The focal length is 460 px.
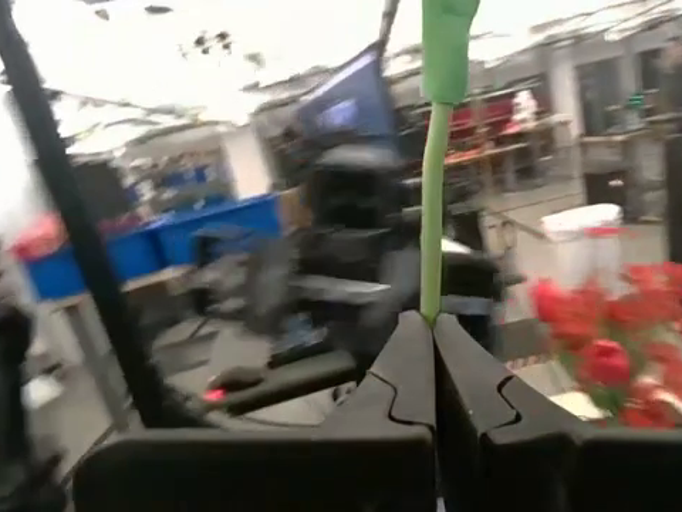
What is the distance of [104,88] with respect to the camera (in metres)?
4.073

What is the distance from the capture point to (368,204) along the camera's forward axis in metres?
0.291

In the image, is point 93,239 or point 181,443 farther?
point 93,239

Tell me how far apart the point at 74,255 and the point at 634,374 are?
2.092ft

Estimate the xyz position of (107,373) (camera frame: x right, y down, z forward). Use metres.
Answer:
(-1.279, 0.647, 2.644)

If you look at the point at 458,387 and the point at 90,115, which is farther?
the point at 90,115

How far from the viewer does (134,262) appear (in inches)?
84.60

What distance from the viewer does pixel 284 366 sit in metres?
1.055

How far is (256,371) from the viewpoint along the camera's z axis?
1023 millimetres

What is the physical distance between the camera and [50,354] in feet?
12.601

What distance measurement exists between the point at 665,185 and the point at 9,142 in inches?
176.92

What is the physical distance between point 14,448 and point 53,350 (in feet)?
11.866

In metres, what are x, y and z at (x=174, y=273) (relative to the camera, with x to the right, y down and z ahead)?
(-0.767, 0.083, 2.207)

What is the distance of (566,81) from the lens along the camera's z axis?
13.851ft

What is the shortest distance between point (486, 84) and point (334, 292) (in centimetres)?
496.3

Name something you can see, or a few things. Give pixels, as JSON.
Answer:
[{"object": "green stem", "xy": [432, 169]}]

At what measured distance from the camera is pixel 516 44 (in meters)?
4.389

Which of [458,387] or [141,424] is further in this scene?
[141,424]
